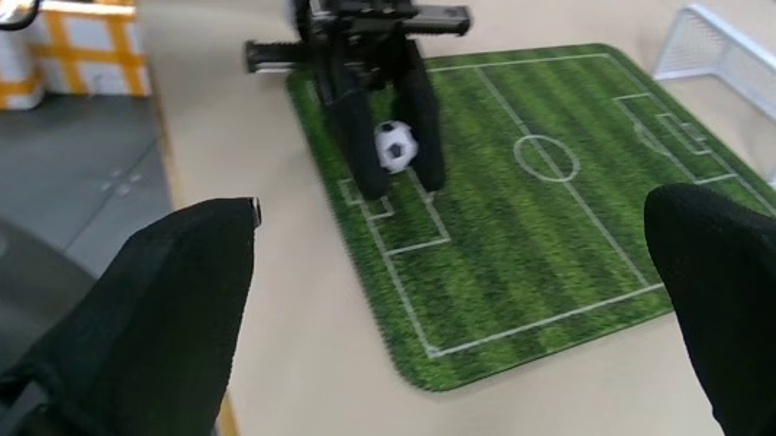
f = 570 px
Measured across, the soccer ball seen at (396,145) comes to 1.6 centimeters.
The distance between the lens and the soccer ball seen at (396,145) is 24.9 centimeters.
